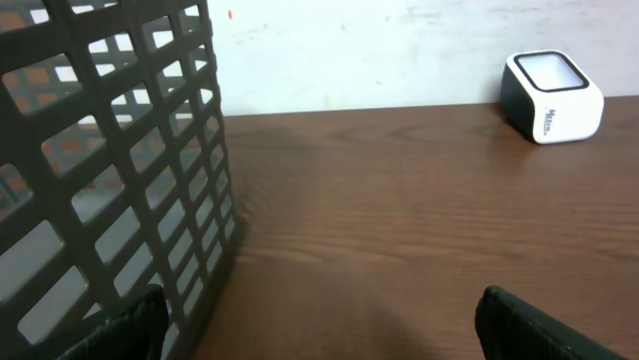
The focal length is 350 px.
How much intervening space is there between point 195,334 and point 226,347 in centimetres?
2.7

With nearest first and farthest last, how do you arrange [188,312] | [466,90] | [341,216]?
[188,312] → [341,216] → [466,90]

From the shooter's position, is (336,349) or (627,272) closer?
(336,349)

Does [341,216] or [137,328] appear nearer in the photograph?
[137,328]

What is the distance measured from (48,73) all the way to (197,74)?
18.9 cm

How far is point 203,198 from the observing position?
0.767 feet

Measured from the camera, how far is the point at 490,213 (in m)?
0.352

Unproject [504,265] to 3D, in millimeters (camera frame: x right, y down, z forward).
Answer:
(159, 73, 296)

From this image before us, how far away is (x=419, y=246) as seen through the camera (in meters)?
0.323

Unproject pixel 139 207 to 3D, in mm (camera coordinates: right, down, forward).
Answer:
(-85, 13, 164)

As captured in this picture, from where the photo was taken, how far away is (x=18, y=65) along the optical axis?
0.339 feet

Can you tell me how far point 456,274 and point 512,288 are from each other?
0.139ft

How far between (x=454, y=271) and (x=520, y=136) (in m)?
0.281

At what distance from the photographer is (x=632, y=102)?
536 millimetres

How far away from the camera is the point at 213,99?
238 millimetres

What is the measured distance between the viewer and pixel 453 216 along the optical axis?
13.96 inches

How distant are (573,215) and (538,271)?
0.093 m

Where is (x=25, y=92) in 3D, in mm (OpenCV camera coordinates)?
(-266, -79, 312)

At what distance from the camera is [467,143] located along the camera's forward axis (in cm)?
47.5

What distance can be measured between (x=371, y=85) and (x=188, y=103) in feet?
1.384

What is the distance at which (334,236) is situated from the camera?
13.64 inches

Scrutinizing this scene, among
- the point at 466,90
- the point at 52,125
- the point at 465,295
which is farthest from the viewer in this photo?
the point at 466,90

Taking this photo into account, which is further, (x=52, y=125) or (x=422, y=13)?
(x=422, y=13)
